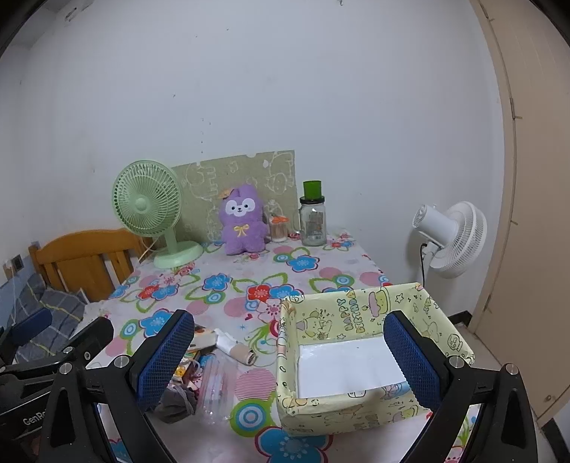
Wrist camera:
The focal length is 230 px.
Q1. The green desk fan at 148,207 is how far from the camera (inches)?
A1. Approx. 20.5 in

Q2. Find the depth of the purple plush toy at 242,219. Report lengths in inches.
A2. Approx. 26.2 in

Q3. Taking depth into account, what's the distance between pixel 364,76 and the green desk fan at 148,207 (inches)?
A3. Approx. 31.4 in

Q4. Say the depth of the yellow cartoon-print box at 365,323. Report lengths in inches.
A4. Approx. 11.5 in

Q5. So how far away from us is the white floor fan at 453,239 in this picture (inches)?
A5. Approx. 24.9 in

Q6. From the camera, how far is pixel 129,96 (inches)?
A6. Approx. 23.6 in

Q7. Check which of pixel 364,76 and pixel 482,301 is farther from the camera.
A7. Pixel 482,301

